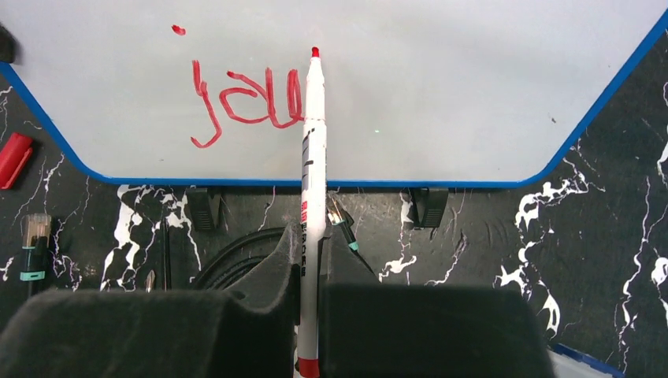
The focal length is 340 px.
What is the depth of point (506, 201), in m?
0.251
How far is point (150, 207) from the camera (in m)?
0.241
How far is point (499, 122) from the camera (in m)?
0.185
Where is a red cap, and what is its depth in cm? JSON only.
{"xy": [17, 151], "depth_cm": 23.5}
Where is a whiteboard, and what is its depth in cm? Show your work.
Position in the image: (472, 83)
Edges: (20, 93), (612, 93)
Span in pixels = 612 - 20 = 592 px
True span: about 29.4 cm
Distance = focal length * true span / span in pixels = 340 * 29.4 / 592 = 16.9 cm
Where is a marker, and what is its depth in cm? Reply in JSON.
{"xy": [313, 143], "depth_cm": 13.7}
